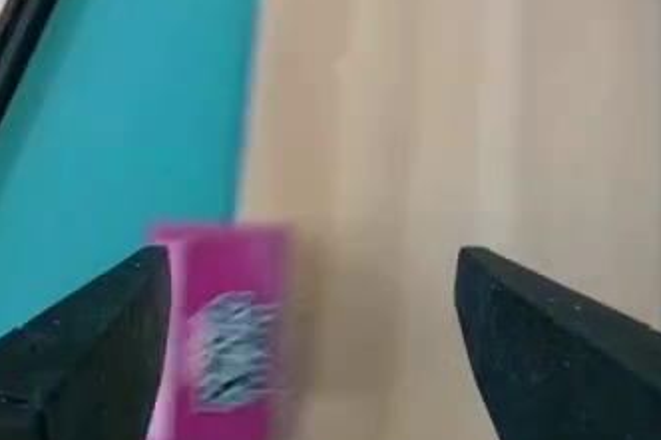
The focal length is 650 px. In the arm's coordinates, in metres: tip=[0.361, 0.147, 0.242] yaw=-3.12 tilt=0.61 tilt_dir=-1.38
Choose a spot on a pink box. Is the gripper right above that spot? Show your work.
Pink box: at (223, 345)
Where the gripper would land: (333, 307)
Offset right in the image ≈ -0.029 m
Offset up in the image ≈ -0.013 m
Image right, in the arm's axes = (cos(yaw), sin(yaw)) = (cos(-3.12), sin(-3.12)) = (-1.000, -0.022)
Image up, in the arm's axes = (-sin(yaw), cos(yaw)) = (0.022, -1.000)
Move = offset right × image right + offset up × image up = -0.029 × (-1.000, -0.022) + (-0.013) × (0.022, -1.000) = (0.029, 0.014) m
Target = tip + move = (0.361, 0.147) + (0.029, 0.014) = (0.390, 0.161) m
Distance to move = √(0.029² + 0.014²) = 0.032 m
Lined up (within 0.02 m)? 0.032 ≥ 0.02, so no
